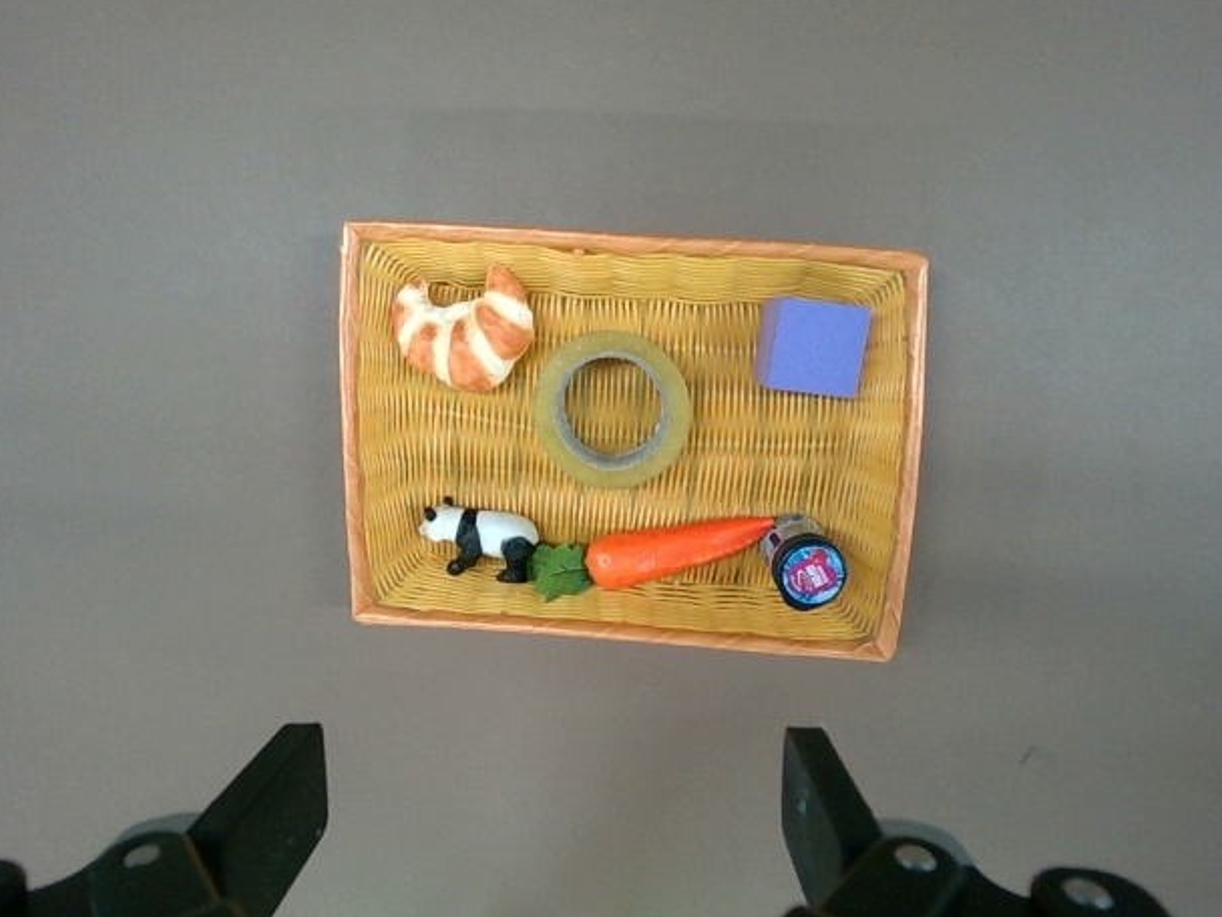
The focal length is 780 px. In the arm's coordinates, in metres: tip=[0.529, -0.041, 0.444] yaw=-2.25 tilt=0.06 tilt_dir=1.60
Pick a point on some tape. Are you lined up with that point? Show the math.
Tape: pixel (630, 469)
Going straight down, the gripper lands at: (617, 489)
Gap right in the picture ≈ 0.010 m
Gap up in the picture ≈ 0.016 m
Picture right, in the arm's axes = (cos(yaw), sin(yaw)) = (cos(-2.25), sin(-2.25)) = (-0.628, -0.778)
Picture up, in the arm's axes = (-sin(yaw), cos(yaw)) = (0.778, -0.628)
Move = gap right × picture right + gap up × picture up = 0.010 × (-0.628, -0.778) + 0.016 × (0.778, -0.628) = (0.006, -0.018) m
Goal = tip + move = (0.529, -0.041) + (0.006, -0.018) = (0.535, -0.059) m
Distance to move = √(0.006² + (-0.018)²) = 0.019 m
Lined up (within 0.02 m)? 0.019 < 0.02, so yes
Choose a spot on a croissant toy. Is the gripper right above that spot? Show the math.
Croissant toy: pixel (469, 340)
Going straight down, the gripper lands at: (617, 489)
Gap right in the picture ≈ -0.101 m
Gap up in the picture ≈ 0.111 m
Picture right, in the arm's axes = (cos(yaw), sin(yaw)) = (cos(-2.25), sin(-2.25)) = (-0.628, -0.778)
Picture up, in the arm's axes = (-sin(yaw), cos(yaw)) = (0.778, -0.628)
Move = gap right × picture right + gap up × picture up = -0.101 × (-0.628, -0.778) + 0.111 × (0.778, -0.628) = (0.150, 0.009) m
Goal = tip + move = (0.529, -0.041) + (0.150, 0.009) = (0.679, -0.032) m
Distance to move = √(0.150² + 0.009²) = 0.150 m
Lined up (within 0.02 m)? 0.150 ≥ 0.02, so no
